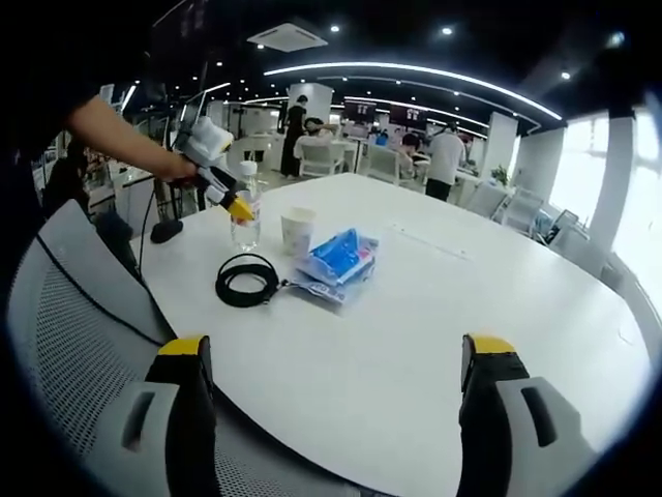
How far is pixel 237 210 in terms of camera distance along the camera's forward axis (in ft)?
1.13

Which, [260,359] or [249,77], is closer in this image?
[260,359]

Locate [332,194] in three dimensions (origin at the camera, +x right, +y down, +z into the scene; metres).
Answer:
(-0.010, -0.199, 0.849)

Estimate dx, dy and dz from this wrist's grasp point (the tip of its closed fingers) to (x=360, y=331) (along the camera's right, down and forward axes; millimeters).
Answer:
(26, 71, 170)

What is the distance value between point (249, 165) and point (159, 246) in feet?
0.98

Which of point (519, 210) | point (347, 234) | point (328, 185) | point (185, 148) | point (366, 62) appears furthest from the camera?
point (366, 62)

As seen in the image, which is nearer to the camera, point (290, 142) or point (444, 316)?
point (444, 316)

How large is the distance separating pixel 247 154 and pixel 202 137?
5325 millimetres

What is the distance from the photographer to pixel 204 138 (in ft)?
0.92

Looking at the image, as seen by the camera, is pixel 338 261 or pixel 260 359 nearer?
pixel 260 359

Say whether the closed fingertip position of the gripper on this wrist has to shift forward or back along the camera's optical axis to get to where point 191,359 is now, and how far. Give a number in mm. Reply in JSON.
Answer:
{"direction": "back", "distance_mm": 58}

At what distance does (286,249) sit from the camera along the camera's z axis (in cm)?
45.0

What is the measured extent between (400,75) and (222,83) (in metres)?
4.67

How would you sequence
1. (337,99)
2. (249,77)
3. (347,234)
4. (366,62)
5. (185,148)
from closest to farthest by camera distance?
(185,148) < (347,234) < (366,62) < (249,77) < (337,99)

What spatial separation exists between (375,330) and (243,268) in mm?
251

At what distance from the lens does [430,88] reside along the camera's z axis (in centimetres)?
404.0

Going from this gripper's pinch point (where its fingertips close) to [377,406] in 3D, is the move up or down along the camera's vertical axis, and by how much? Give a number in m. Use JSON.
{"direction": "down", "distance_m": 0.130}

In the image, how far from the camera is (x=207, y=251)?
41.4 centimetres

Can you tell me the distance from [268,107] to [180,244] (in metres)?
5.79

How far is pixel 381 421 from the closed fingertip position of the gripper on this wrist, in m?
0.15

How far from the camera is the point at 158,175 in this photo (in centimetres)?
27.8

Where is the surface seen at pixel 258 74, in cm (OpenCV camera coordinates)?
(-198.1, -439.5, 410.8)

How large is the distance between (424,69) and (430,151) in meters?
2.13

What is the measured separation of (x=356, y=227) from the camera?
0.60 metres

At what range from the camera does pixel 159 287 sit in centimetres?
29.3

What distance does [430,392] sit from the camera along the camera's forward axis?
211 mm

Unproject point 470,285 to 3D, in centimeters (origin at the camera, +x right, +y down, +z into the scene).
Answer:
(30.7, 9.2, 42.4)
